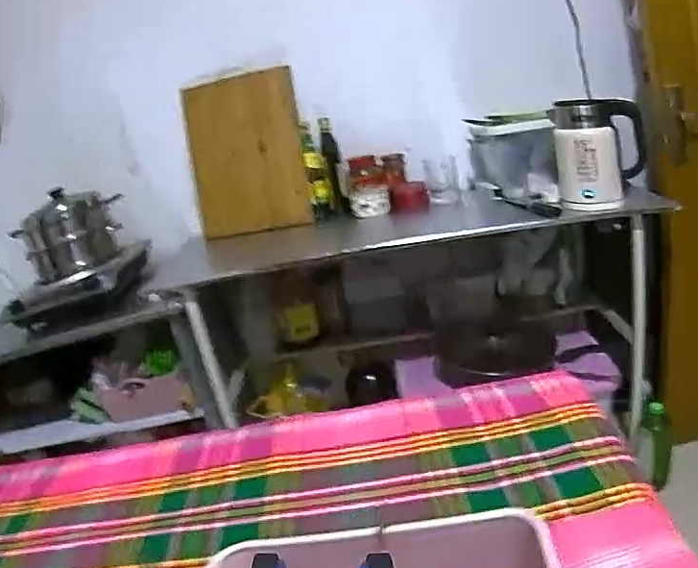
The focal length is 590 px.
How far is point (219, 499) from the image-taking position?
0.517 meters

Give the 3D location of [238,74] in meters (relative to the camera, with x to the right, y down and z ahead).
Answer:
(-0.287, -0.585, 1.533)

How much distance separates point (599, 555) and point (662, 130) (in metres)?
1.184

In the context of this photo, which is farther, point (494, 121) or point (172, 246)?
point (172, 246)

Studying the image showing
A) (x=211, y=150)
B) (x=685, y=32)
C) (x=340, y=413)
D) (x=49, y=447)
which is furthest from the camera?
(x=211, y=150)

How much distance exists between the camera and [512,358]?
136.5 centimetres

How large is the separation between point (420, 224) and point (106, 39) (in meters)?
1.053

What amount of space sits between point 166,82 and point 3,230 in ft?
2.285

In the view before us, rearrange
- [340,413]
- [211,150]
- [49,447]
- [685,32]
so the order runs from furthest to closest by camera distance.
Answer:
1. [211,150]
2. [49,447]
3. [685,32]
4. [340,413]

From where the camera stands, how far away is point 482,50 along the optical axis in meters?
1.547

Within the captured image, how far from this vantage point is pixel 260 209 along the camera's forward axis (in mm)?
1598

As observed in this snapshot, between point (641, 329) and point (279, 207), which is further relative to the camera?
point (279, 207)

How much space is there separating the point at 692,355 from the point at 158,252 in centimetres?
152.8

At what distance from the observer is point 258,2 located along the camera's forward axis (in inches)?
59.74

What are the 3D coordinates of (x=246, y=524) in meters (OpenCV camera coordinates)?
(-0.088, 0.204, 0.471)

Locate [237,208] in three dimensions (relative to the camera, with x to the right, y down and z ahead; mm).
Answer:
(-302, -216, 1614)

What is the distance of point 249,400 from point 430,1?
3.985 ft

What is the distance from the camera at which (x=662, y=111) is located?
1217 mm

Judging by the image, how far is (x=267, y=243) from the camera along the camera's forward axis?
1.453 metres

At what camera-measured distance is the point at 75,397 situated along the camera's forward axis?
137.2 cm

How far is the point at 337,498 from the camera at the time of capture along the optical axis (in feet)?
1.594

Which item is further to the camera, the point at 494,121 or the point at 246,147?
the point at 246,147

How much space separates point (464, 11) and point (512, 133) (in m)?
0.425
